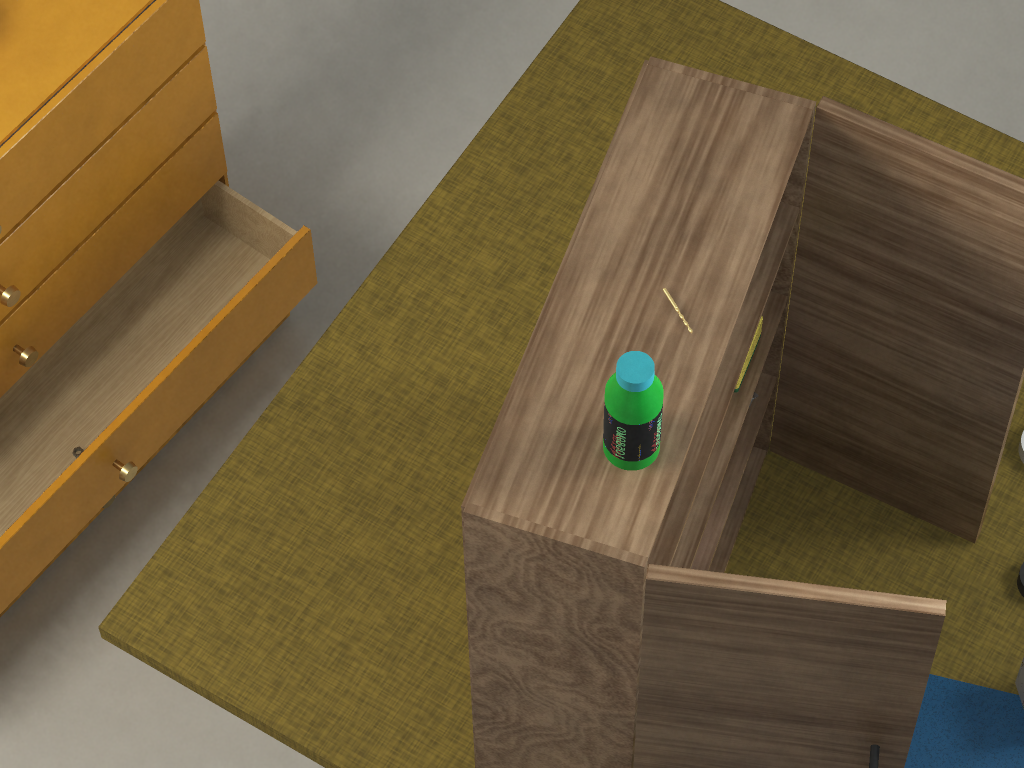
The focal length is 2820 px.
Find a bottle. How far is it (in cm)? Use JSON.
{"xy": [633, 413], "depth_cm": 221.1}
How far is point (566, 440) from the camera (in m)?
2.302
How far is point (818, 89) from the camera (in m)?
3.246
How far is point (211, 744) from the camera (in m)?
3.662
